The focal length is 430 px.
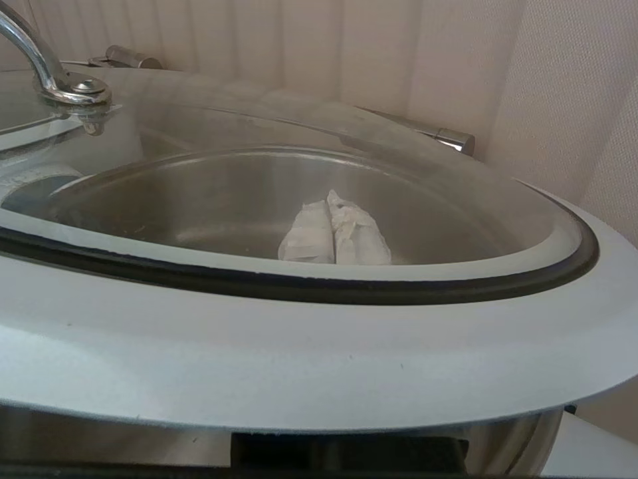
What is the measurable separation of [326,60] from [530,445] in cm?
37.5

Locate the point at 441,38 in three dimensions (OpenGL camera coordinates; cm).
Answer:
(9.8, 16.3, -35.0)

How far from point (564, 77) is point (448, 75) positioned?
0.279 ft

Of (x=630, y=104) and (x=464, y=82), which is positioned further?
(x=464, y=82)

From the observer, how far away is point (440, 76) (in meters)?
0.36

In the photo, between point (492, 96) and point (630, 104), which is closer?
point (630, 104)

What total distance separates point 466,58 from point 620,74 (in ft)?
0.34

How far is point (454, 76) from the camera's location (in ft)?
1.17

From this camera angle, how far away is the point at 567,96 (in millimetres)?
311

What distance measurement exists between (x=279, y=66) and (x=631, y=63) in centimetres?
31.5

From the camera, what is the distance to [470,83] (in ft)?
1.15

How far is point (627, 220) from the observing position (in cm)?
31.6

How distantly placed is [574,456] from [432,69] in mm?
299

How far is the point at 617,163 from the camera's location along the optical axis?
0.31 meters

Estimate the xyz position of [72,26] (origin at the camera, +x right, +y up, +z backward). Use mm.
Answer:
(-442, 381, -734)

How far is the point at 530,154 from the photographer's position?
0.34 metres

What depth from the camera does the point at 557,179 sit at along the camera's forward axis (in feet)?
1.10

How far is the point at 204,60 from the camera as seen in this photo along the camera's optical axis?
54.2cm

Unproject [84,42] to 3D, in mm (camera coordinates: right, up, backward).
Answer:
(-415, 348, -726)
